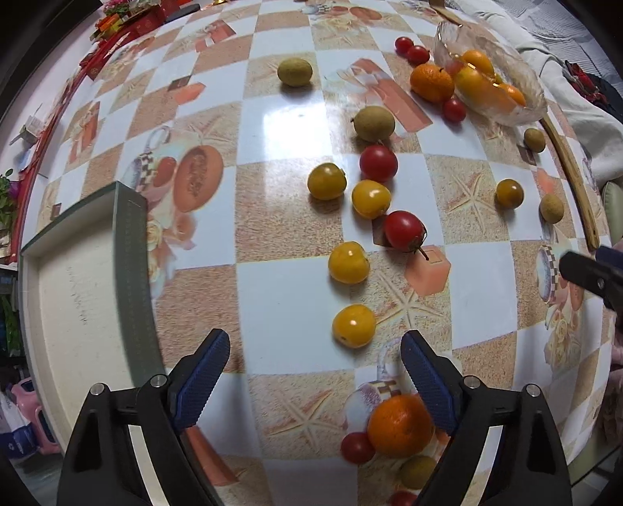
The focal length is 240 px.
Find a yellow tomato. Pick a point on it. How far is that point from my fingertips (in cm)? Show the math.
Where the fingertips would meet: at (313, 327), depth ≈ 13.1 cm
Yellow tomato: at (353, 325), depth ≈ 11.4 cm
Ahead = object depth - fingertip depth = 11.4 - 13.1 = -1.7 cm
Right of the fingertips ≈ 1.9 cm
Down from the fingertips ≈ -0.6 cm
Straight-line distance = √(ahead² + right² + down²) = √((-1.7)² + 1.9² + (-0.6)²) = 2.6 cm
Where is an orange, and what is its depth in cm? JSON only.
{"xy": [400, 425], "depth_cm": 9.6}
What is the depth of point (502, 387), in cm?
11.8
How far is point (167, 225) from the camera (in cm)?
14.0
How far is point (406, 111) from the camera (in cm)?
14.5
